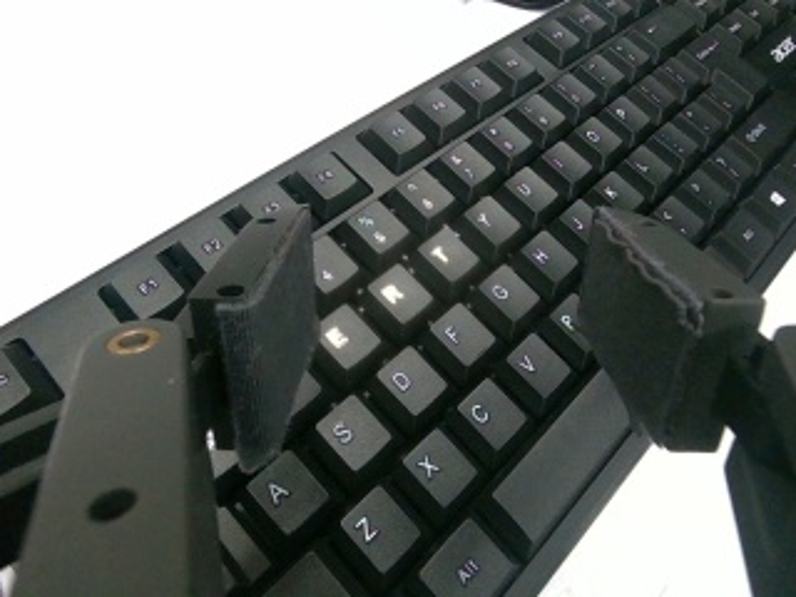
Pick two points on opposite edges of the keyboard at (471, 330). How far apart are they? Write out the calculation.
Real size ≈ 13.0 cm
Opposite edges: (352, 126), (585, 525)
Apparent size = √((585 − 352)² + (525 − 126)²) = 462 px
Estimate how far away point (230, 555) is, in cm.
11.0
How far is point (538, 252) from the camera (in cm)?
15.6
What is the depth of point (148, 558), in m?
0.047
